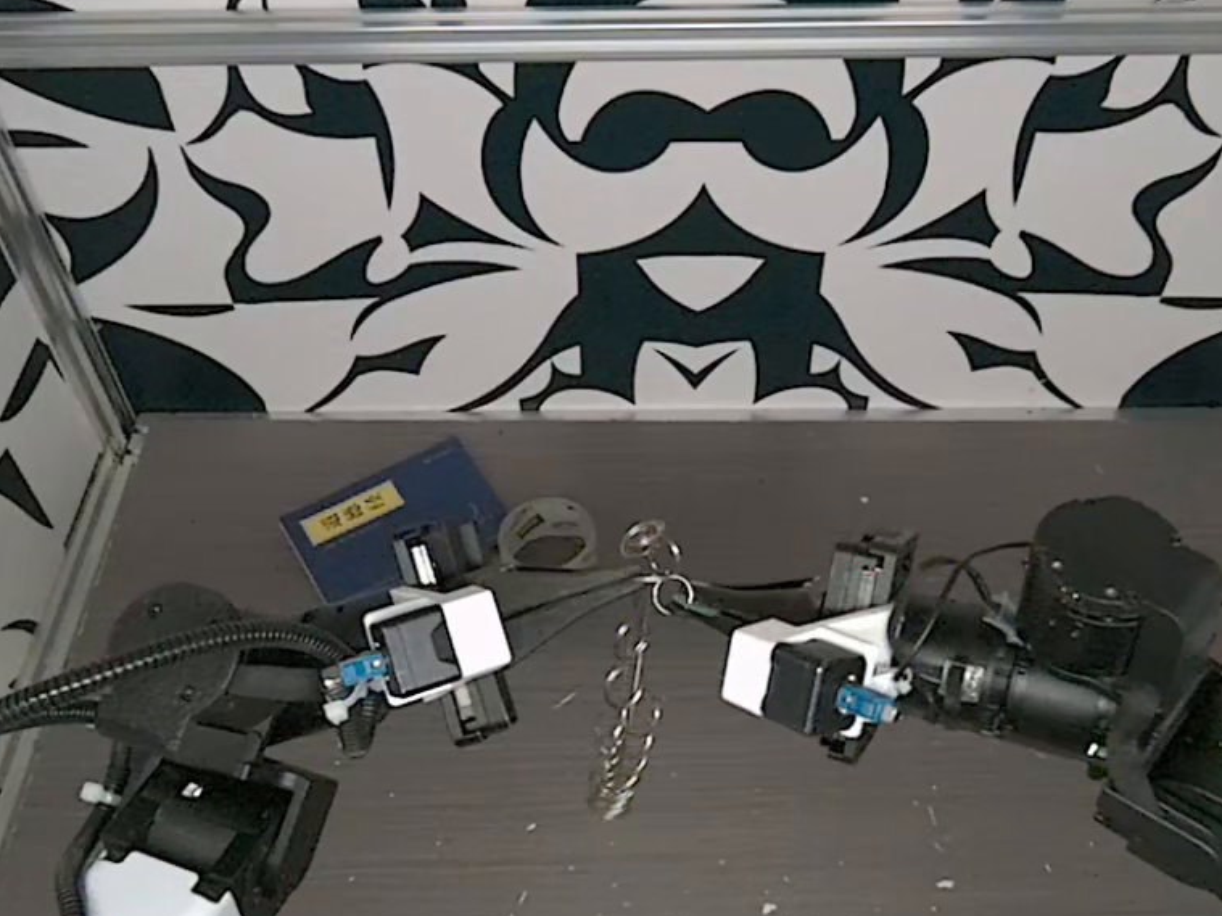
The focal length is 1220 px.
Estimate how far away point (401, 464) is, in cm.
117.6
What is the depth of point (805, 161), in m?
1.055
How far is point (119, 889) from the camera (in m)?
0.512
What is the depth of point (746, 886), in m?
0.921
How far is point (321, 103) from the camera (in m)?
1.010
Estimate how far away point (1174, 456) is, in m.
1.222
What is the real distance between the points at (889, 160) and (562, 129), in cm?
28.4
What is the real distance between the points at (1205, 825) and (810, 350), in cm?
80.8
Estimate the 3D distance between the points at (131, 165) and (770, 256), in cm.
56.7
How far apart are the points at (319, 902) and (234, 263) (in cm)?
73.5
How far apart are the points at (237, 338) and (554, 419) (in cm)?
32.1
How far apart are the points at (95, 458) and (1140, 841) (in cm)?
111.7
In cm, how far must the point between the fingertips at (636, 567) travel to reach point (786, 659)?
11.9
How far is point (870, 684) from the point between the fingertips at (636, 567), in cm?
13.5
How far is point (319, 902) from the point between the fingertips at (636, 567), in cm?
21.9
